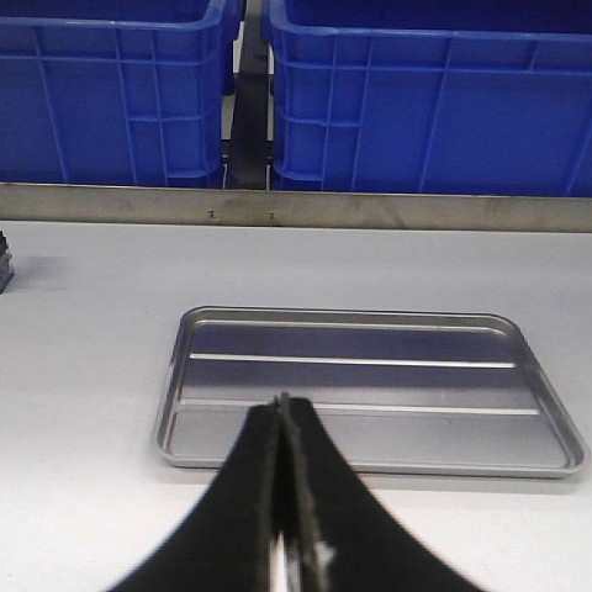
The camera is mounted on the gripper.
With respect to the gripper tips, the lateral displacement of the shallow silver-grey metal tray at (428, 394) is nine centimetres right.
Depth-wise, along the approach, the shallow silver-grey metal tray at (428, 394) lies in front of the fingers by twenty-three centimetres.
